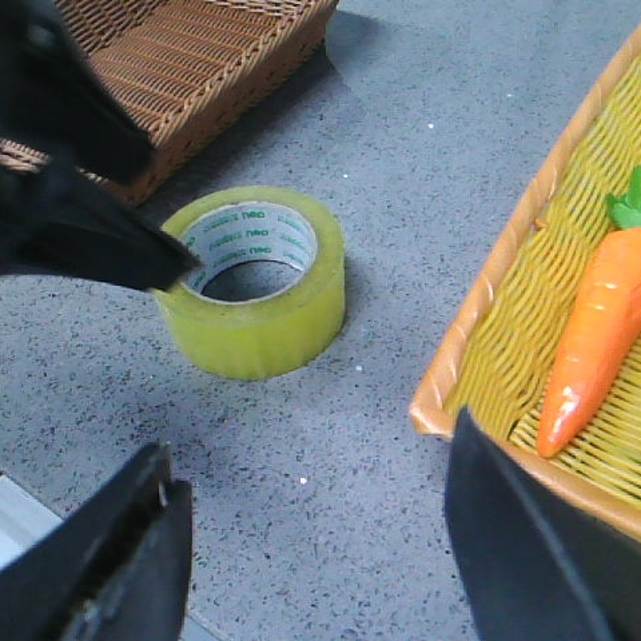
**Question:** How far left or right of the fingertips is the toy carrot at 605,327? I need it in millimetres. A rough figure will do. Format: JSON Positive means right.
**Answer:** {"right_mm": 145}

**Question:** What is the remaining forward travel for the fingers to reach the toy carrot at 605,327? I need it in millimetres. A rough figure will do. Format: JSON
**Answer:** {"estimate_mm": 202}

